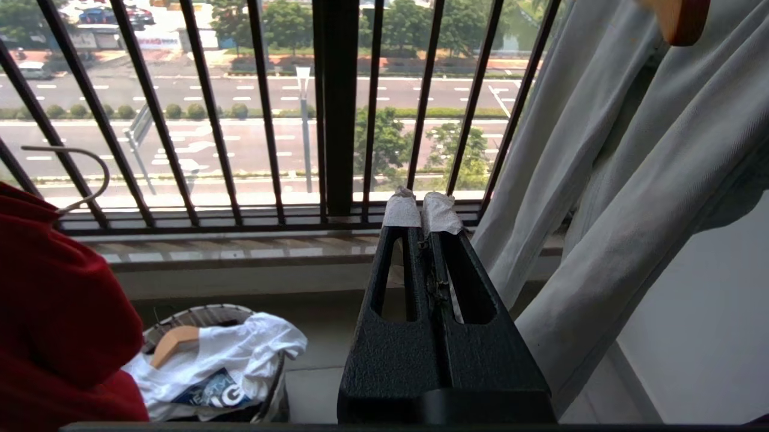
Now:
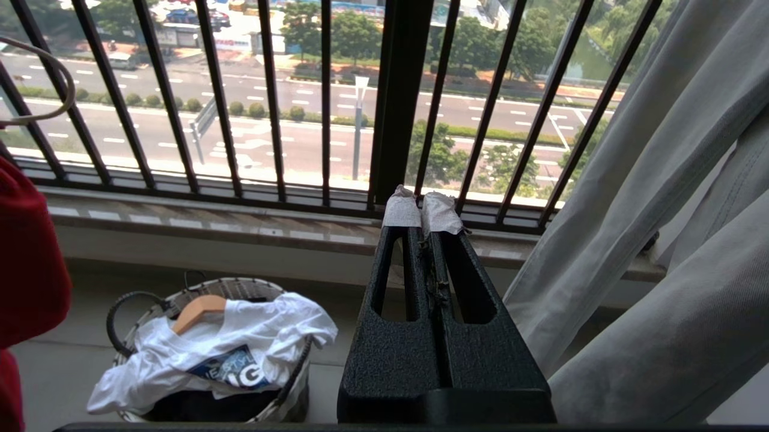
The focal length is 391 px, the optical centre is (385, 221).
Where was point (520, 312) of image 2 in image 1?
hidden
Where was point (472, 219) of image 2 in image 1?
hidden
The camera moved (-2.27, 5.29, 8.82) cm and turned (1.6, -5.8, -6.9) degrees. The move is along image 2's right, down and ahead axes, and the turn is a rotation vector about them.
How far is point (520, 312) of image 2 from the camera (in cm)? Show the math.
Same point in image 1: hidden, so can't triangulate
Estimated depth: about 59.5 cm
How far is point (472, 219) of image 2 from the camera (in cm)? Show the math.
Same point in image 1: hidden, so can't triangulate
Estimated depth: about 105.3 cm
